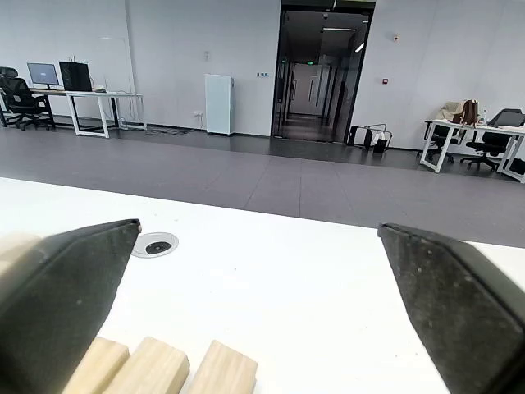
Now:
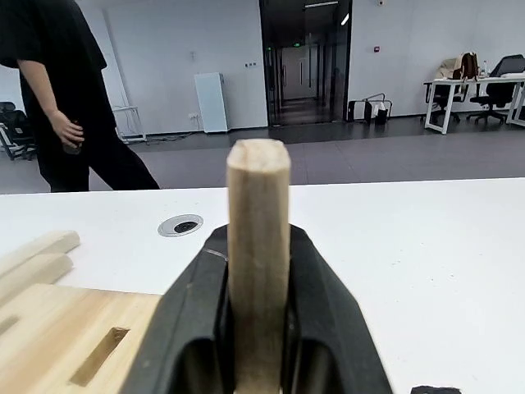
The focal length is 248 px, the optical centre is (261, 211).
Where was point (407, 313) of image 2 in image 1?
out of view
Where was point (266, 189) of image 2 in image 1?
moved
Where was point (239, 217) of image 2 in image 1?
moved
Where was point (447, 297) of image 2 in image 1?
out of view
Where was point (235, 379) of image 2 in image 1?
out of view
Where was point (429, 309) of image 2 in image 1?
out of view
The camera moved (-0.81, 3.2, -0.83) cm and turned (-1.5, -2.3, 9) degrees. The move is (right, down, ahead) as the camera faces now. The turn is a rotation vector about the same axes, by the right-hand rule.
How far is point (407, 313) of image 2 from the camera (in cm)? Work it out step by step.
Same point in image 1: out of view, so can't triangulate
Estimated depth ~ 16.9 cm
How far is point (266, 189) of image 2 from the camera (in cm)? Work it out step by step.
Same point in image 1: it moved, so can't triangulate
Estimated depth ~ 5.5 cm
